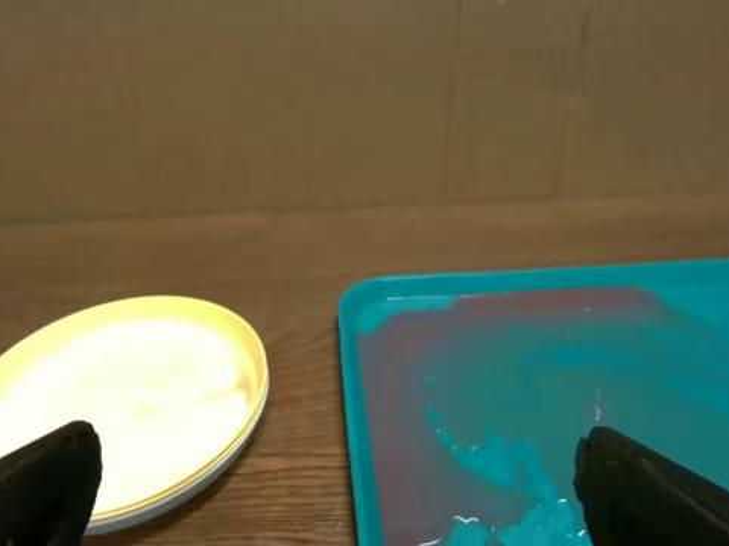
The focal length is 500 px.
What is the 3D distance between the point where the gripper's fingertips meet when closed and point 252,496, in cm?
20.3

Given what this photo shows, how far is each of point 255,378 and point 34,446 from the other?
25.0 centimetres

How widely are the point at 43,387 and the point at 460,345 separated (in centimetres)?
29.6

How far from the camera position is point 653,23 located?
555mm

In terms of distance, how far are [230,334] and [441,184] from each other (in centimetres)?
36.5

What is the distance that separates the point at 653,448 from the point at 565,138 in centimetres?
41.9

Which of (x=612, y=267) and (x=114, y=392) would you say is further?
(x=612, y=267)

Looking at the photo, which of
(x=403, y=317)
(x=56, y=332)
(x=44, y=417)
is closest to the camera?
(x=44, y=417)

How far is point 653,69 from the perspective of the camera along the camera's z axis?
1.902 ft

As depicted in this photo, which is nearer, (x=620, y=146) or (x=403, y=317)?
(x=403, y=317)

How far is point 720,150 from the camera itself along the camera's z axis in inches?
25.15

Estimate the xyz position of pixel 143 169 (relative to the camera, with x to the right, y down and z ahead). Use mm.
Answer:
(-264, -124, 576)

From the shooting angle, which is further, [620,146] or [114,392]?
[620,146]

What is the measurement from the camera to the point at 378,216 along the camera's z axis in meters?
0.590

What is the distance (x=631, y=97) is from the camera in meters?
0.594

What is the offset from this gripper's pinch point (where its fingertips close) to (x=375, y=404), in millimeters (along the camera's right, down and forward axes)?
(13, 52, 230)

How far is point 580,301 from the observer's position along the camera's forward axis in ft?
1.402

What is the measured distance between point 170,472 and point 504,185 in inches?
20.19

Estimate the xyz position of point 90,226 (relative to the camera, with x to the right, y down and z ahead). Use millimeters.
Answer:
(-328, -55, 572)

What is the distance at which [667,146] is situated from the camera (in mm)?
629

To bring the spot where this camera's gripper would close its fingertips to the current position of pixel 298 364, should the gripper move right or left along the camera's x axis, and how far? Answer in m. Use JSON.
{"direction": "left", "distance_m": 0.043}

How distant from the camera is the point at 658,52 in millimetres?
572

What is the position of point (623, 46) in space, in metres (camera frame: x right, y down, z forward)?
(0.290, -0.255, 0.564)

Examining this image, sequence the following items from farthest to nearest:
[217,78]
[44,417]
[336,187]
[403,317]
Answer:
1. [336,187]
2. [217,78]
3. [403,317]
4. [44,417]

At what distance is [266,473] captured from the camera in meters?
0.280

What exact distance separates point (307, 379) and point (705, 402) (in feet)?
0.861

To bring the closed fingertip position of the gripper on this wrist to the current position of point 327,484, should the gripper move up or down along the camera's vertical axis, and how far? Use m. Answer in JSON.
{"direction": "down", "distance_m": 0.085}
